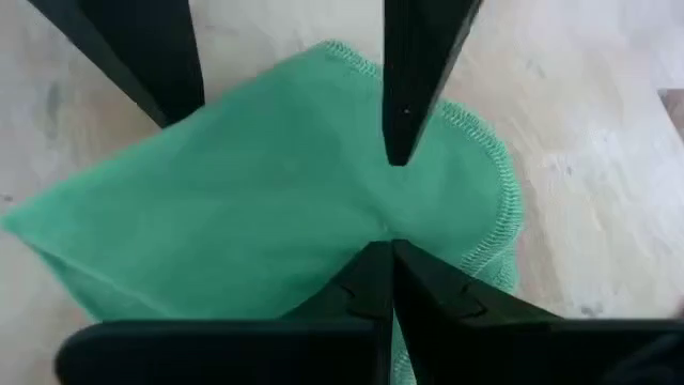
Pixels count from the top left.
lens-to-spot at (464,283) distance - 2.7 inches
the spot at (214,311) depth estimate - 4.4 inches
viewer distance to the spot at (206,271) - 4.4 inches
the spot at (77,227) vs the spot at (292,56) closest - the spot at (77,227)
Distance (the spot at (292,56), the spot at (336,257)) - 3.0 inches
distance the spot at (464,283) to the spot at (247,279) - 2.8 inches
